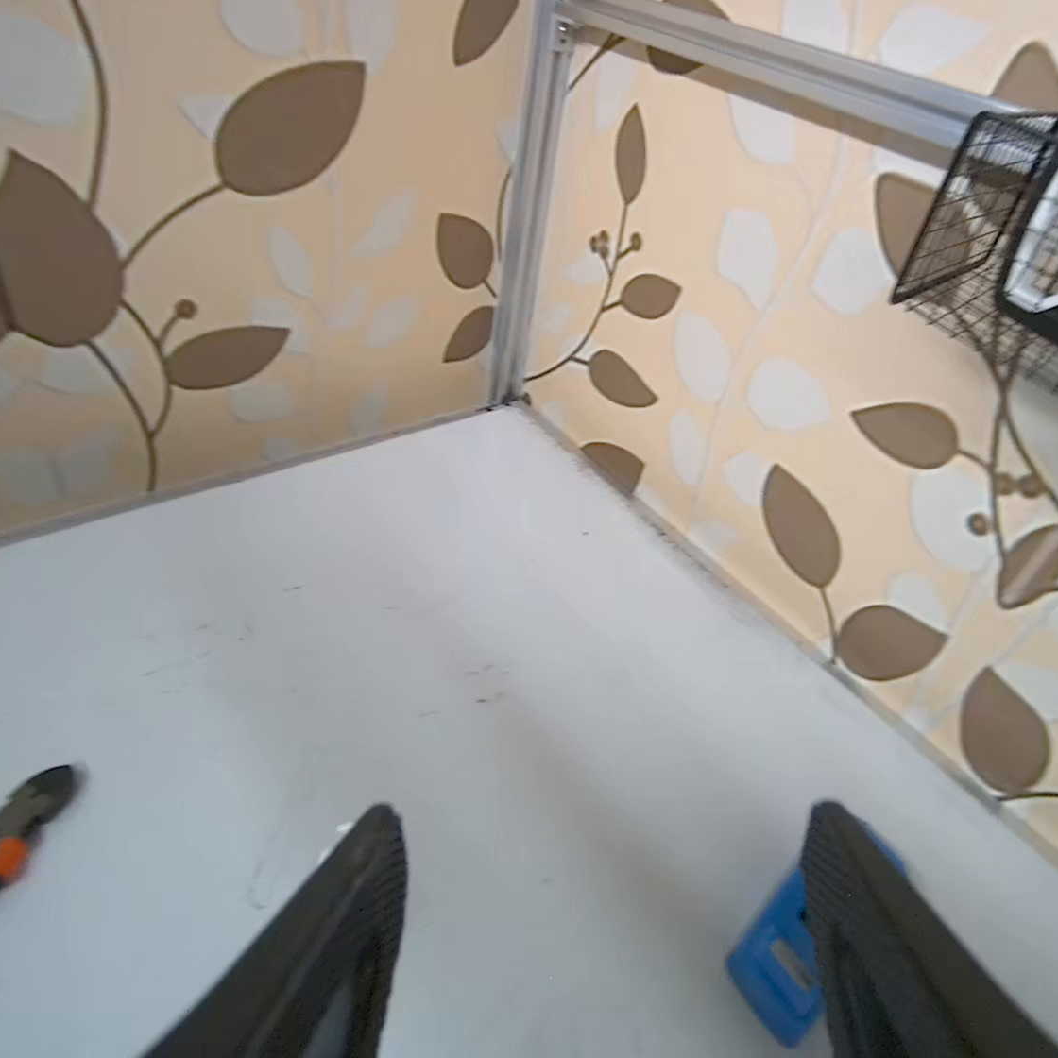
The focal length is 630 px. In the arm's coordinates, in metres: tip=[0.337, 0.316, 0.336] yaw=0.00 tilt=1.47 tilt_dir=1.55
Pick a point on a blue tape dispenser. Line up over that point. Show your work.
Blue tape dispenser: at (773, 974)
Where the gripper would land: below the image
Offset right in the image: about 0.157 m
Offset up in the image: about 0.110 m
Image right, in the arm's axes = (cos(yaw), sin(yaw)) = (cos(0.00), sin(0.00)) = (1.000, 0.000)
Image up, in the arm's axes = (-sin(yaw), cos(yaw)) = (0.000, 1.000)
Move = offset right * image right + offset up * image up = 0.157 * (1.000, 0.000) + 0.110 * (0.000, 1.000) = (0.157, 0.110) m
New position = tip + move = (0.337, 0.316) + (0.157, 0.110) = (0.494, 0.426) m
Length of the move = sqrt(0.157^2 + 0.110^2) = 0.192 m
Lined up already (within 0.02 m)? 0.192 >= 0.02, so no
